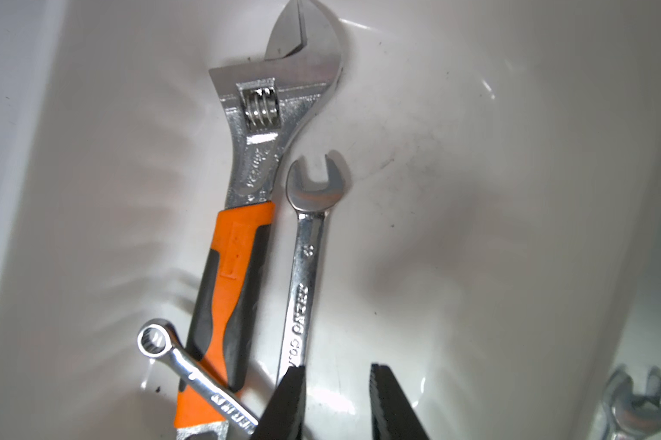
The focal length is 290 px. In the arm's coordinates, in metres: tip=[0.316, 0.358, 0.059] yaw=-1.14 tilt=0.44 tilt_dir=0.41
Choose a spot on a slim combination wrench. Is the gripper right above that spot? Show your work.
Slim combination wrench: at (303, 281)
Spot straight below the gripper: (334, 328)
Error right in the picture ≈ -0.015 m
Error up in the picture ≈ 0.021 m
Picture right, in the arm's axes = (cos(yaw), sin(yaw)) = (cos(-1.14), sin(-1.14)) = (0.418, -0.909)
Picture up, in the arm's axes = (-sin(yaw), cos(yaw)) = (0.909, 0.418)
Move = error right × picture right + error up × picture up = -0.015 × (0.418, -0.909) + 0.021 × (0.909, 0.418) = (0.013, 0.022) m
New position = tip + move = (0.316, 0.358) + (0.013, 0.022) = (0.329, 0.380) m
Distance to move = √(0.013² + 0.022²) = 0.026 m
Lined up (within 0.02 m)? 0.026 ≥ 0.02, so no
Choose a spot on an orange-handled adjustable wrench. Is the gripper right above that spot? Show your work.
Orange-handled adjustable wrench: at (252, 173)
Spot straight below the gripper: (334, 328)
Error right in the picture ≈ -0.037 m
Error up in the picture ≈ 0.066 m
Picture right, in the arm's axes = (cos(yaw), sin(yaw)) = (cos(-1.14), sin(-1.14)) = (0.418, -0.909)
Picture up, in the arm's axes = (-sin(yaw), cos(yaw)) = (0.909, 0.418)
Move = error right × picture right + error up × picture up = -0.037 × (0.418, -0.909) + 0.066 × (0.909, 0.418) = (0.045, 0.061) m
New position = tip + move = (0.316, 0.358) + (0.045, 0.061) = (0.361, 0.419) m
Distance to move = √(0.045² + 0.061²) = 0.076 m
Lined up (within 0.02 m)? 0.076 ≥ 0.02, so no
